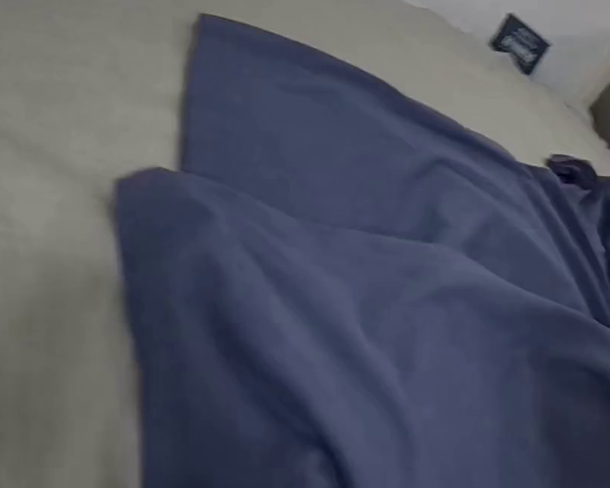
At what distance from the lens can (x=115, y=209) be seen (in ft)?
0.524

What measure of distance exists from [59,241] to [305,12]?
35.8cm

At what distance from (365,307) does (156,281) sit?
98 millimetres

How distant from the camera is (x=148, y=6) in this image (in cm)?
27.0

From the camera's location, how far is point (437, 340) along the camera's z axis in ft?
0.693

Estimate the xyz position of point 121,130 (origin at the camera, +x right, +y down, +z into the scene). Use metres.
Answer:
(-0.082, -0.056, 0.186)

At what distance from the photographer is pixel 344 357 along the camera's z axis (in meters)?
0.178

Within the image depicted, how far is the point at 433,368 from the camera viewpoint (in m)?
0.202

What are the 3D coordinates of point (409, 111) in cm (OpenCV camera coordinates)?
(8.1, -9.8, 31.4)

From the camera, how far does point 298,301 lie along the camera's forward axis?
182 mm

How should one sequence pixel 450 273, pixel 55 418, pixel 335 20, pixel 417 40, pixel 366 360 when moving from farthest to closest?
pixel 417 40
pixel 335 20
pixel 450 273
pixel 366 360
pixel 55 418

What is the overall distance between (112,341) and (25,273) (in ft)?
0.133

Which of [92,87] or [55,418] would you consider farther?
[92,87]

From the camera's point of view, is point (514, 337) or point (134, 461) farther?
point (514, 337)

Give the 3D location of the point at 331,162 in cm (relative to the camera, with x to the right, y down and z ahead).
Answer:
(1.6, -4.7, 24.9)

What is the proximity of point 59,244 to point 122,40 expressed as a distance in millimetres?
157

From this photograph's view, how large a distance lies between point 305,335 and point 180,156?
100 millimetres

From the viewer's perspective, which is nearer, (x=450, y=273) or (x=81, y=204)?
(x=81, y=204)

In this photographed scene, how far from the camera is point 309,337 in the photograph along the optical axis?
17.5 centimetres

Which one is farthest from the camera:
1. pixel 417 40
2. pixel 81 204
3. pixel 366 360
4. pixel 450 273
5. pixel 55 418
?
pixel 417 40

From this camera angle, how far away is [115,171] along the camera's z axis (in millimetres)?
171

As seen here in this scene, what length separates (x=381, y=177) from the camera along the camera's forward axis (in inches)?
10.41

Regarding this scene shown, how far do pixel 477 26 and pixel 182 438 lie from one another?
4.144 feet
